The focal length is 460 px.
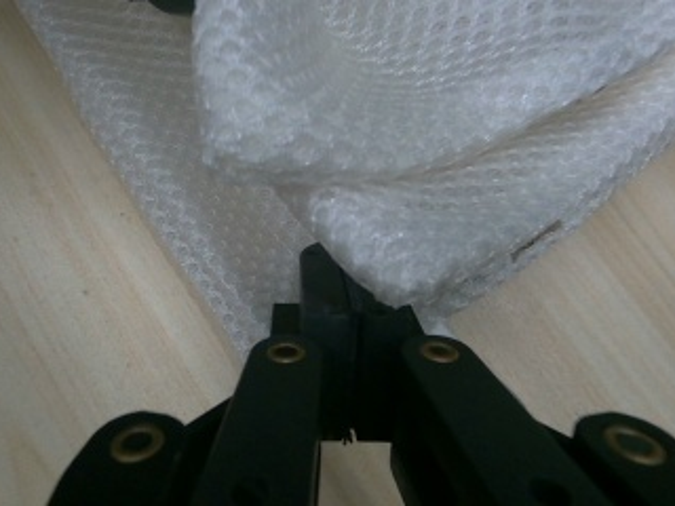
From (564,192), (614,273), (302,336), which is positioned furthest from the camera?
(614,273)

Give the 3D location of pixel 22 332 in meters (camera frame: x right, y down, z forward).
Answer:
(-0.078, 0.020, 0.107)

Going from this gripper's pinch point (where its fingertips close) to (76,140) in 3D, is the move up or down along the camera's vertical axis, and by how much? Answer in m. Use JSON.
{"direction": "up", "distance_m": 0.037}

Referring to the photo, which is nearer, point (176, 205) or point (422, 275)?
point (422, 275)

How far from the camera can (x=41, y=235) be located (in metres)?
0.112

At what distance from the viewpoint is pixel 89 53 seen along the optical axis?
0.382 ft

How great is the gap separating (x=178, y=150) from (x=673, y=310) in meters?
0.127

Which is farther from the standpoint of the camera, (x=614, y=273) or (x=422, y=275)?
(x=614, y=273)

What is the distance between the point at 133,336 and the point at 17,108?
0.072 meters

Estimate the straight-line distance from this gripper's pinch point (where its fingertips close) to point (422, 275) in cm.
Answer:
4.2

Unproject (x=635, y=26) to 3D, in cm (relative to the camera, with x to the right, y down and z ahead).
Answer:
(6.4, -4.9, 10.4)

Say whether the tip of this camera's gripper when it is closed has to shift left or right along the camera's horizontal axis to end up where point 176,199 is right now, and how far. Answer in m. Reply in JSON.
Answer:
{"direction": "left", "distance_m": 0.036}

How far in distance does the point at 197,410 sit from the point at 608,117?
116 millimetres

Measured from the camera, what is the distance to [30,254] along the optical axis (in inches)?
4.35

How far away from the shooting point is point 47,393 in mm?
104

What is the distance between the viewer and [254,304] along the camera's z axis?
100 mm

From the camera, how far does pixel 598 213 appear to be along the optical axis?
124 mm

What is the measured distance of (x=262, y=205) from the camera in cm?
10.4

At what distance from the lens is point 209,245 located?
0.333ft

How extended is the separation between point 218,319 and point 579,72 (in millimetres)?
97

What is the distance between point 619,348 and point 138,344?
0.117m

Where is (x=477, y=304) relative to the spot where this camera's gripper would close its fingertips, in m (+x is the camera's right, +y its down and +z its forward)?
(0.035, 0.006, 0.002)

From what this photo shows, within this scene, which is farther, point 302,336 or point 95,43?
point 95,43

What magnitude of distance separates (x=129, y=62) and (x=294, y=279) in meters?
0.071

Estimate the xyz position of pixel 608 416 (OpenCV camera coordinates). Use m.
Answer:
(0.033, 0.020, 0.060)

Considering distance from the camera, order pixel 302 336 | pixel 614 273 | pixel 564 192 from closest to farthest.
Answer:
1. pixel 302 336
2. pixel 564 192
3. pixel 614 273

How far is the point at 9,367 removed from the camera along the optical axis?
105 mm
